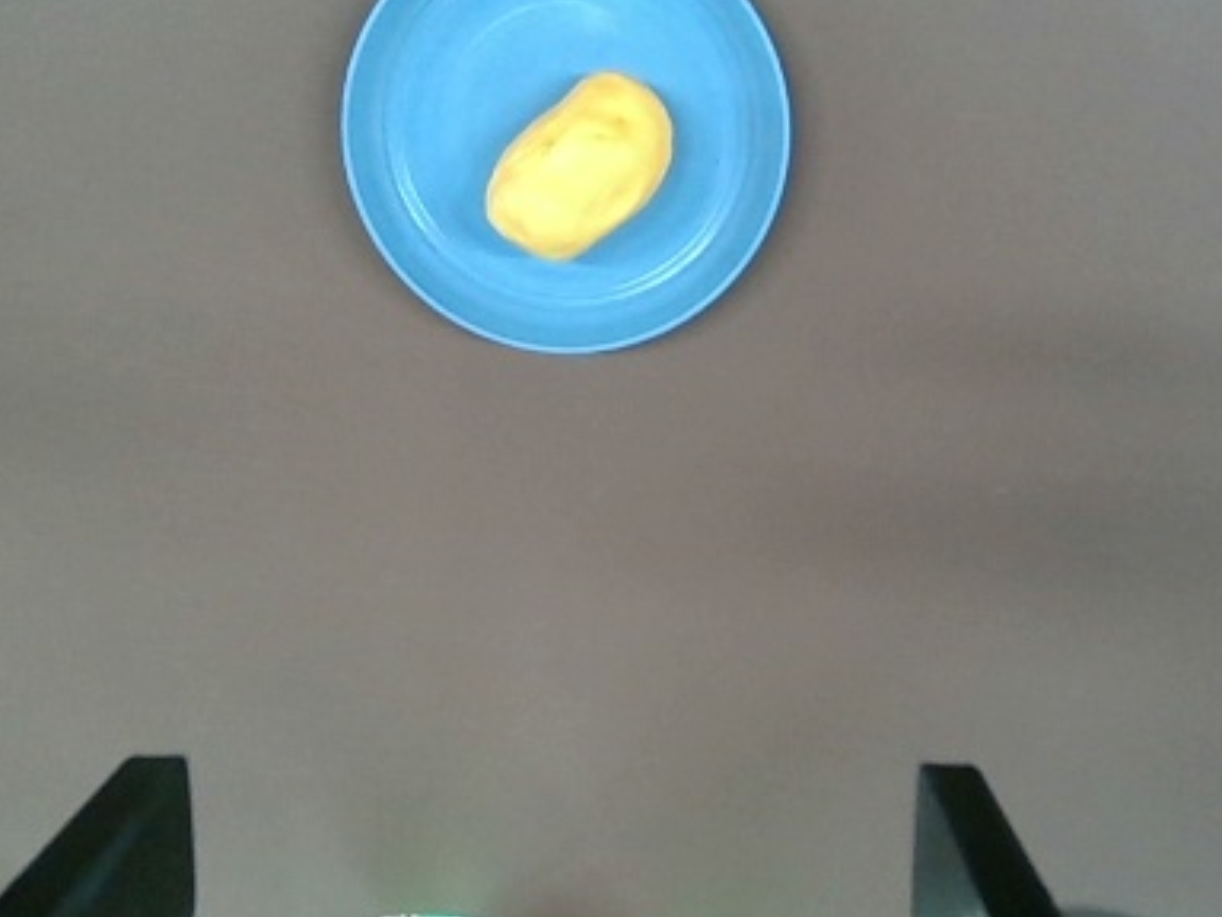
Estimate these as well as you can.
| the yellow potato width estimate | 5.8 cm |
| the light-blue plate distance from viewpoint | 54.9 cm |
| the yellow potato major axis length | 8.8 cm |
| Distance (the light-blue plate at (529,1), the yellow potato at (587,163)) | 8.6 cm |
